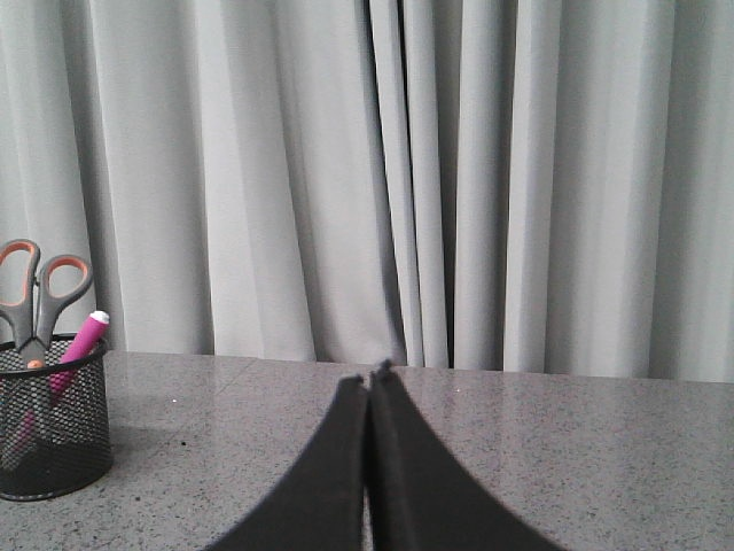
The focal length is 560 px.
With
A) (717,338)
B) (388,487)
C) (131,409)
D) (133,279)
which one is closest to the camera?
(388,487)

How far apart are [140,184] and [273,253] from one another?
185mm

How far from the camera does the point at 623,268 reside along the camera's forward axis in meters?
0.631

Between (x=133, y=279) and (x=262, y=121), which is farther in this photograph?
(x=133, y=279)

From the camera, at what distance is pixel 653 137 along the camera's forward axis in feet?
1.941

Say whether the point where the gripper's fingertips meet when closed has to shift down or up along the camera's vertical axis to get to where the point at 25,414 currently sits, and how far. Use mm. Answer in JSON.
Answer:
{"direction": "down", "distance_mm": 76}

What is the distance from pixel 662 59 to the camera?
0.575 metres

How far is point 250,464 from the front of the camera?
1.459 ft

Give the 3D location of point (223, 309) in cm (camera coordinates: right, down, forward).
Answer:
(-18.8, 5.8, 71.2)

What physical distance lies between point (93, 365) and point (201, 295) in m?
0.314

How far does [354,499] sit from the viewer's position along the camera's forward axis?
7.1cm

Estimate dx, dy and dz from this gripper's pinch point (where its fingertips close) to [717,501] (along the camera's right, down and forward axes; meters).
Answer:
(0.239, 0.132, 0.274)

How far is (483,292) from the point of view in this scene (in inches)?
26.52

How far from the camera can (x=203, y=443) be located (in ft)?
1.568

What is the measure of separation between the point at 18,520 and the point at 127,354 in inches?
14.07

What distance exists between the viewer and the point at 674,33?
0.592 m

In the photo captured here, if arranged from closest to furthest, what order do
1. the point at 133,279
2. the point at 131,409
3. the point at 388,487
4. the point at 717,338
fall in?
1. the point at 388,487
2. the point at 131,409
3. the point at 717,338
4. the point at 133,279

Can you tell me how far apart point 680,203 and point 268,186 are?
0.466 m

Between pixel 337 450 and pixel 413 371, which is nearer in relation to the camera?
pixel 337 450

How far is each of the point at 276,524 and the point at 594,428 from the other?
0.501 metres

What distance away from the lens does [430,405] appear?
558 millimetres

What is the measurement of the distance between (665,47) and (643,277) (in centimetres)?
24.1

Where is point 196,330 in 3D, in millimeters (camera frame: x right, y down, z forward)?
(-227, 86, 733)

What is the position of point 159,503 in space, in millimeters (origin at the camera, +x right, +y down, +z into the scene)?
(-146, 165, 391)

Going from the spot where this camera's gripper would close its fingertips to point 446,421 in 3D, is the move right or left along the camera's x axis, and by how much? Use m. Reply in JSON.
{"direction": "right", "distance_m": 0.069}

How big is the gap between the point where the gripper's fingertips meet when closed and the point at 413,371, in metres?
0.547

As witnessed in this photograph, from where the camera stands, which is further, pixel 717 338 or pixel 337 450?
pixel 717 338
